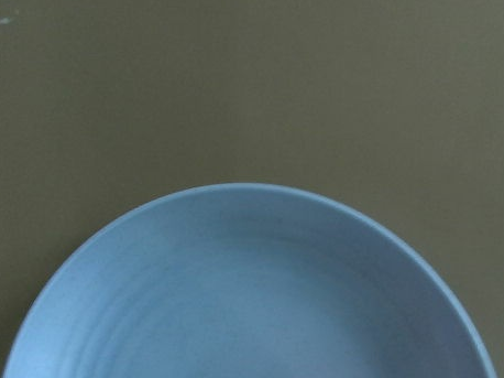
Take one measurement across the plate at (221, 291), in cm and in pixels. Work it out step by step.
Physical span: about 20.2 cm
Opposite edges: (18, 333), (477, 333)
Apparent span = 477 - 18 = 459 px
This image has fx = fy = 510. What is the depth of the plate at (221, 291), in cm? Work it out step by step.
Distance = focal length * physical span / apparent span = 510 * 20.2 / 459 = 22.4 cm
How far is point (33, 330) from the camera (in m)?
0.236
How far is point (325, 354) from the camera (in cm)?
23.5
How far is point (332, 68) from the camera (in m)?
0.247
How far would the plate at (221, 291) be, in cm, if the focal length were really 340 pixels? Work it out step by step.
Distance = focal length * physical span / apparent span = 340 * 20.2 / 459 = 15.0 cm
